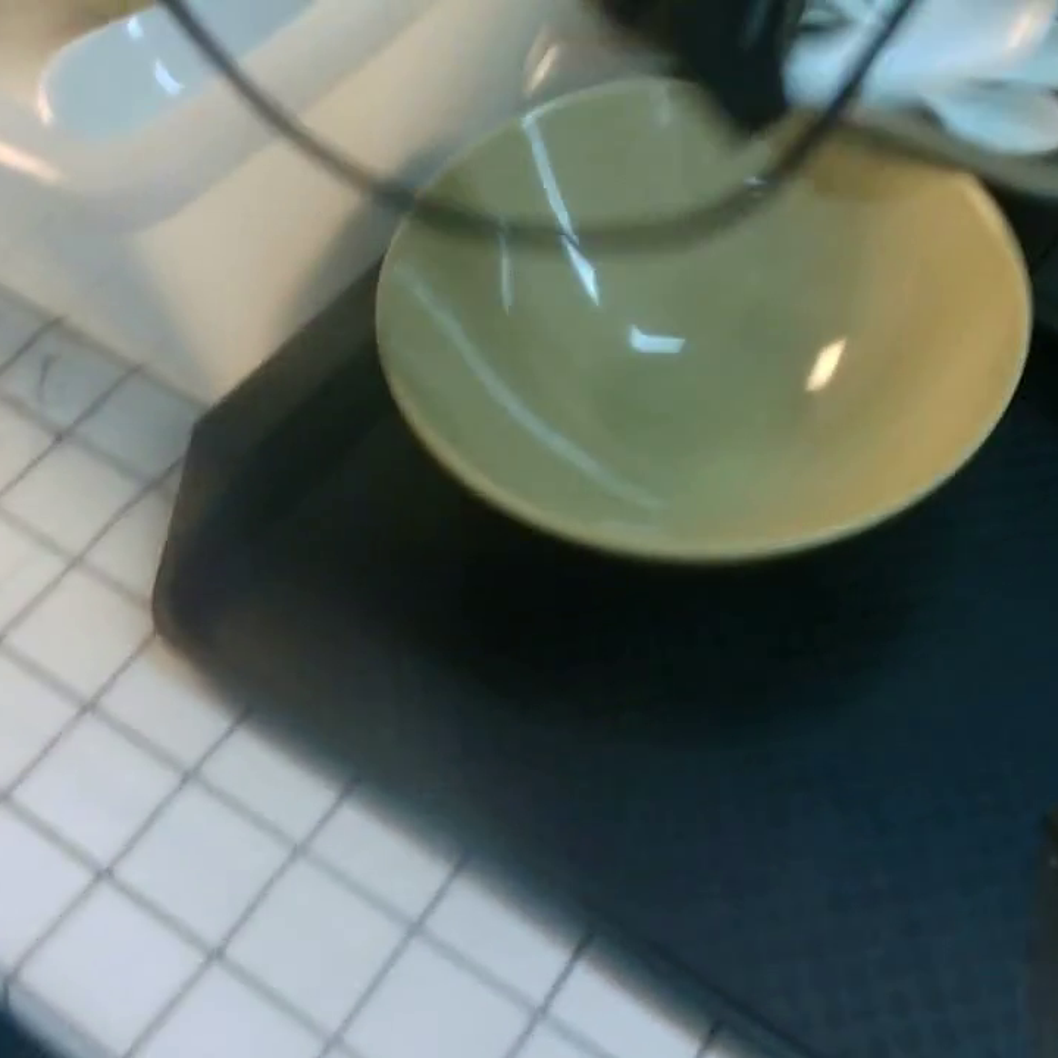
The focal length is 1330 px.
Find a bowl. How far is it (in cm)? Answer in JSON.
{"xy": [704, 398], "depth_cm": 52.0}
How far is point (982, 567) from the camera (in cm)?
49.6
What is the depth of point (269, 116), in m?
0.43
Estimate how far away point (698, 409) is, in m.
0.52
